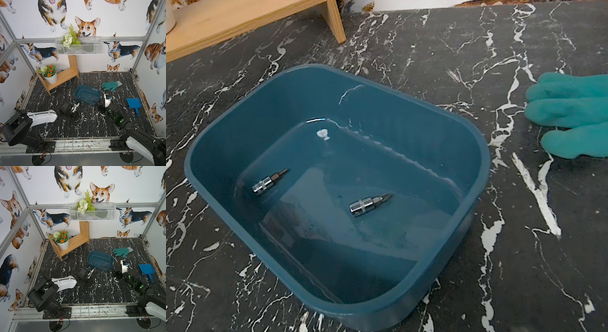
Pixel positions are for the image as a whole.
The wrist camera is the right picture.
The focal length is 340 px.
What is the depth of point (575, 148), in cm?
27.8
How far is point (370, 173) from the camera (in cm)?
32.7
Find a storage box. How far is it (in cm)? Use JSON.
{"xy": [359, 314], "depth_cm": 18.2}
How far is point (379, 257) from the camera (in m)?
0.27
